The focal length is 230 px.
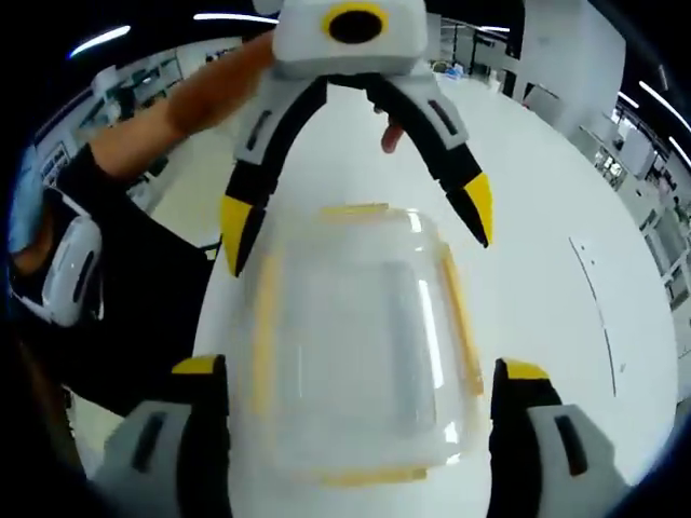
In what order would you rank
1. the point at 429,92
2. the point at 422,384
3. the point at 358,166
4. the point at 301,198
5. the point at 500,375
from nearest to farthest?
the point at 500,375
the point at 429,92
the point at 422,384
the point at 301,198
the point at 358,166

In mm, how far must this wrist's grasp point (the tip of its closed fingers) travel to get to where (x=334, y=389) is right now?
89

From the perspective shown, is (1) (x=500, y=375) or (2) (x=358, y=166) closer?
(1) (x=500, y=375)

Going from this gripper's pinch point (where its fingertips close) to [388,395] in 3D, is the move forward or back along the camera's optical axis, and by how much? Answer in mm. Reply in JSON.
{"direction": "forward", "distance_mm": 52}

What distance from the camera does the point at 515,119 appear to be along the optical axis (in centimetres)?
61.4

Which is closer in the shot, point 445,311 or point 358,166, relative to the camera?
point 445,311

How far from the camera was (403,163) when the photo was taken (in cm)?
37.6

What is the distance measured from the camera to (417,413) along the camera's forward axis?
0.168m

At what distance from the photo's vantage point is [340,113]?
0.542 metres

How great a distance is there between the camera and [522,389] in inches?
2.52

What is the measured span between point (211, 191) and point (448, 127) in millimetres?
1950

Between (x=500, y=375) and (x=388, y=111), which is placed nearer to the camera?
(x=500, y=375)

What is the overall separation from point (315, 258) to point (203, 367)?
194mm

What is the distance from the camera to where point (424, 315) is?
8.74 inches

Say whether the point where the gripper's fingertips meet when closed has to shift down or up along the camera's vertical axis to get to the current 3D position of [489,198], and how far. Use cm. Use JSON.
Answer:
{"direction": "up", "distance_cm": 9.8}

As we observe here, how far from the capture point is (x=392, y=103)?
0.119 metres

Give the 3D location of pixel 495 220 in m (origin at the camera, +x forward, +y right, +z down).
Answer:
(0.294, 0.206, -0.062)

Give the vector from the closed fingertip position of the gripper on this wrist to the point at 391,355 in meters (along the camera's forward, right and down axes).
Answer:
(0.073, 0.021, 0.033)

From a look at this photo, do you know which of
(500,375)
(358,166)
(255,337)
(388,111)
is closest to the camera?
(500,375)

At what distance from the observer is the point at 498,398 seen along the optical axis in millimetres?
73

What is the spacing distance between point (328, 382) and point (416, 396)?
82 mm

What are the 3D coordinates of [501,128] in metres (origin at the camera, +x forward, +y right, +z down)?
(0.518, 0.452, -0.419)

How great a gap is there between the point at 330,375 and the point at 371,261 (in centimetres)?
13.2

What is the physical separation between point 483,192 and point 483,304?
0.481ft

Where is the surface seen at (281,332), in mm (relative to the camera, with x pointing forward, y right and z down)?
(215, -77, 72)

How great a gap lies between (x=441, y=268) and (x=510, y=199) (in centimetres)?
21.9

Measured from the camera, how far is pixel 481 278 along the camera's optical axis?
24.2 cm
